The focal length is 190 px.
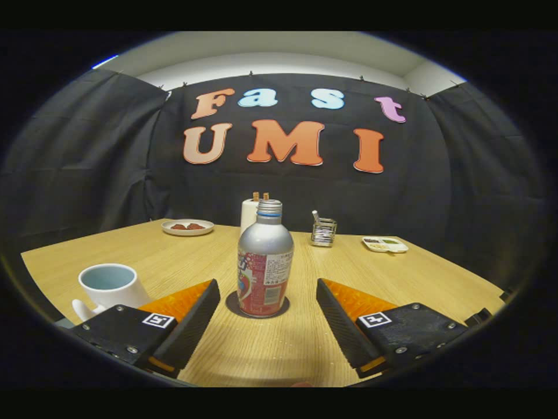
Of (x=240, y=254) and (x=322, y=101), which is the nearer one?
(x=240, y=254)

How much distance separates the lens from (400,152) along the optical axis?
0.789 metres

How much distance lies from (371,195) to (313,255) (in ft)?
1.642

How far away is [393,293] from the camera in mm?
287

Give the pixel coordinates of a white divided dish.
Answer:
(385,244)

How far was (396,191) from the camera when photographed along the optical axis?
807mm

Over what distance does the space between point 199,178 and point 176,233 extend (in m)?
0.407

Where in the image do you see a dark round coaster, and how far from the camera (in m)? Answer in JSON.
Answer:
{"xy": [233, 305], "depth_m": 0.253}

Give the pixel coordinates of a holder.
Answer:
[250, 214]

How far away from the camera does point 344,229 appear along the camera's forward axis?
0.846 meters

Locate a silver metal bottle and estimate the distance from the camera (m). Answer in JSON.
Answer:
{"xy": [265, 262], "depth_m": 0.217}

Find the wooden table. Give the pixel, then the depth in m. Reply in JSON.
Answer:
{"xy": [247, 349], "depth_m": 0.154}

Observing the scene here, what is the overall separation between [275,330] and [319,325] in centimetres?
6.4

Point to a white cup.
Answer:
(110, 286)

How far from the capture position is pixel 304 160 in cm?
84.5

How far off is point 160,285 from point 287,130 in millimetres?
876

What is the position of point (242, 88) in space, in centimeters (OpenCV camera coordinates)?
(-19.1, -80.6, 85.0)

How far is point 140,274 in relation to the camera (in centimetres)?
28.2

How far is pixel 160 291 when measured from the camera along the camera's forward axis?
24.3 cm

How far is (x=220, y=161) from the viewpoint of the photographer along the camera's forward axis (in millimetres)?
888

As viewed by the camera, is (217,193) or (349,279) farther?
(217,193)

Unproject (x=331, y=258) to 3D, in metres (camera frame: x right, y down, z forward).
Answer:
(0.155, 0.163, 0.515)

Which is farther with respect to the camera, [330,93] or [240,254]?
[330,93]
